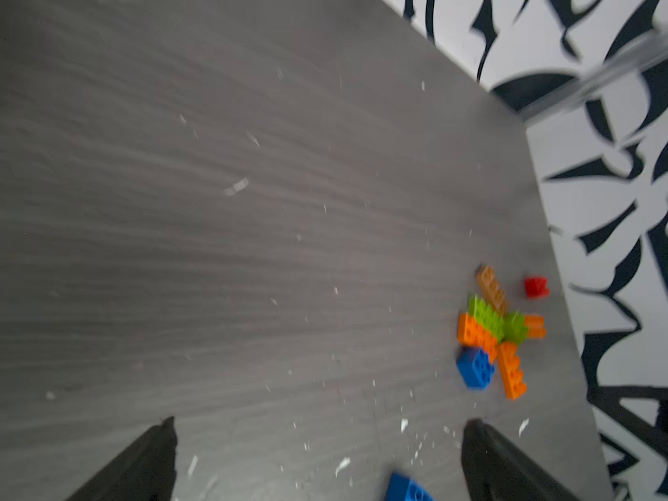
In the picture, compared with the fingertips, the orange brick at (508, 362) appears higher.
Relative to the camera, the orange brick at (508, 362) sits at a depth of 0.415 m.
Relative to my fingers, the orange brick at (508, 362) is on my right.
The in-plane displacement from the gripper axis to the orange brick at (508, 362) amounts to 0.264 m to the right and 0.203 m down.
